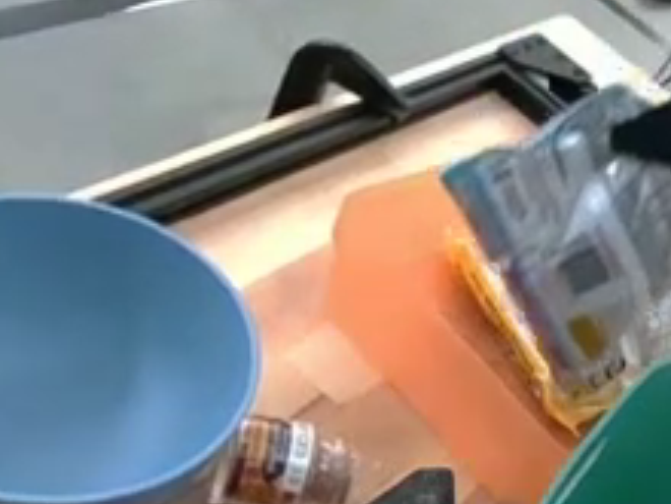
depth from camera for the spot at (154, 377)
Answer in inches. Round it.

18 in

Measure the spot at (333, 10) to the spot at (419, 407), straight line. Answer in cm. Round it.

203 cm

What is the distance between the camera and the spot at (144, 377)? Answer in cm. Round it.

46 cm

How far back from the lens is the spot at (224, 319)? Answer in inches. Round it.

17 in

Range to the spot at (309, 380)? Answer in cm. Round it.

51 cm

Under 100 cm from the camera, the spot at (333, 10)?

No

